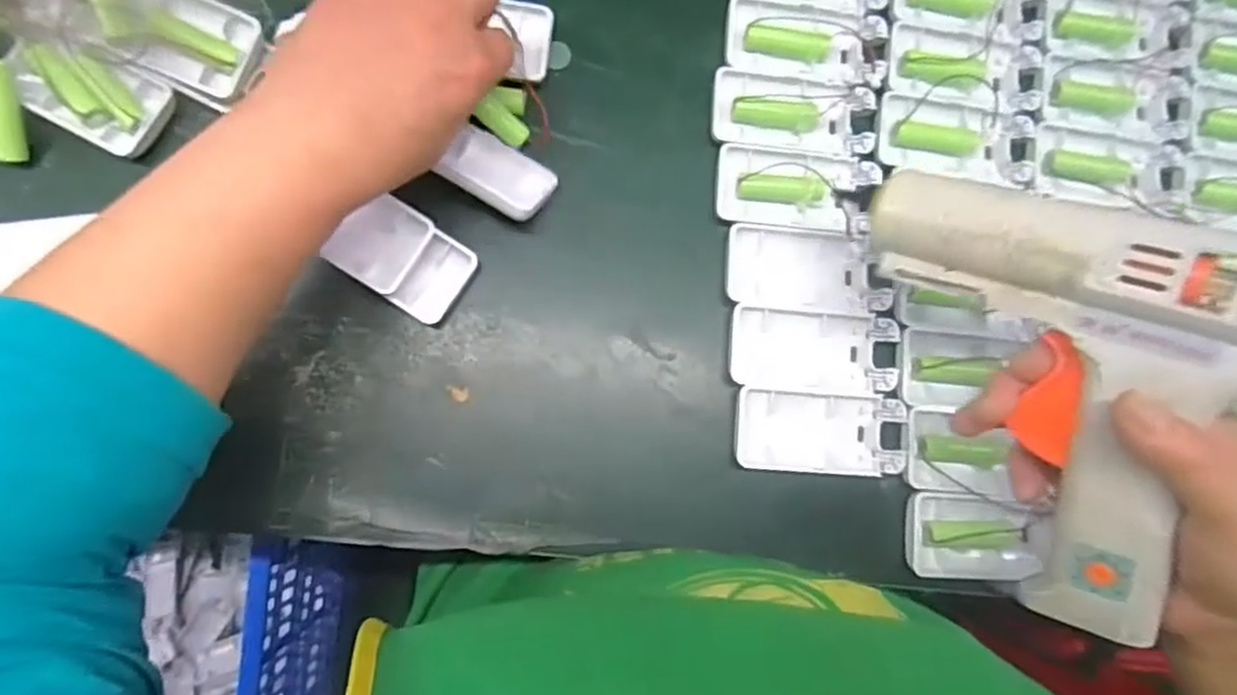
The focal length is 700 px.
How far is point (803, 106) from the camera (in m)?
0.399
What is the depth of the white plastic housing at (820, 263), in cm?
39.8
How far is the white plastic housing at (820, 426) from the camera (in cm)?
39.3
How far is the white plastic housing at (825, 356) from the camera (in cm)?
39.4
